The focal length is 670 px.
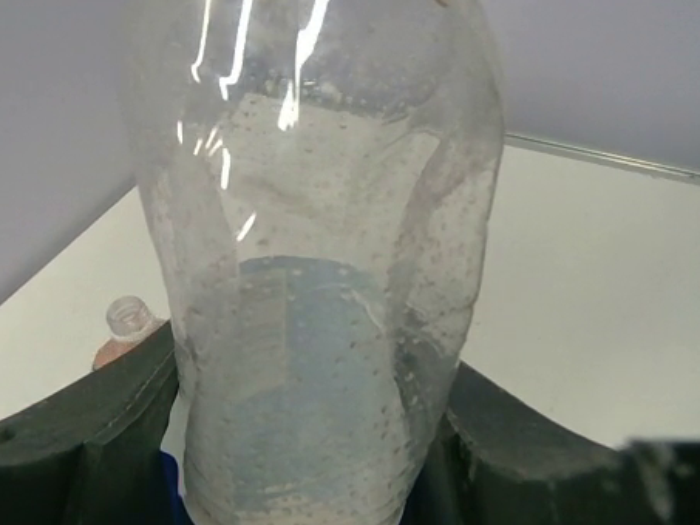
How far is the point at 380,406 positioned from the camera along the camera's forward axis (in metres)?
0.08

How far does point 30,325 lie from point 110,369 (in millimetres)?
693

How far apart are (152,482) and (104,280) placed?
71.1 cm

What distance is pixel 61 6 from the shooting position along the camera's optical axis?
2.304ft

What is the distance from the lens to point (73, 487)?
0.198 ft

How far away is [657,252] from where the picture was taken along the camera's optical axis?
0.68 meters

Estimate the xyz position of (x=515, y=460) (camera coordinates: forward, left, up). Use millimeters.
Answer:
(67, -16, -19)

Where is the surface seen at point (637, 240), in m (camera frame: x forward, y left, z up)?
(0.698, -0.296, 0.024)

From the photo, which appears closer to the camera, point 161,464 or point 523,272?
point 161,464

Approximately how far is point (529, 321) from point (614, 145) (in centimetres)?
32.5

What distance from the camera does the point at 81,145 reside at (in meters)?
0.78

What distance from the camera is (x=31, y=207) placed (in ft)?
2.46

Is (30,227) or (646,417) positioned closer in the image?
(646,417)

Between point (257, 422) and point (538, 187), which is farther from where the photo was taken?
point (538, 187)

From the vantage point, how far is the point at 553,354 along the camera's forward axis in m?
0.61

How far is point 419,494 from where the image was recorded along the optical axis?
88mm

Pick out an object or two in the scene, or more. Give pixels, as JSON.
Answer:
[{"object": "clear bottle", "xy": [309, 244]}]
